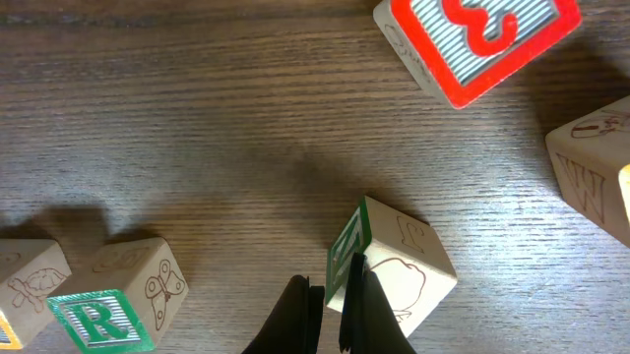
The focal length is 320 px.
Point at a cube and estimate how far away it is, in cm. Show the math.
Location: (33, 265)
Opposite edges: (35, 240), (35, 335)
Span in pixels = 335 - 240 = 95 px
Physical span: about 3.7 cm
Depth = focal length * physical span / span in pixels = 320 * 3.7 / 95 = 12.5 cm
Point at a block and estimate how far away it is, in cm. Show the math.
Location: (399, 244)
Opposite edges: (333, 245), (444, 297)
Span in pixels = sqrt((444 - 333)^2 + (297 - 245)^2) = 123 px
Physical span: about 4.2 cm
Depth = focal length * physical span / span in pixels = 320 * 4.2 / 123 = 10.9 cm
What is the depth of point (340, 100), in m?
0.11
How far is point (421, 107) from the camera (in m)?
0.10
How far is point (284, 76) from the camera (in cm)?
10.3
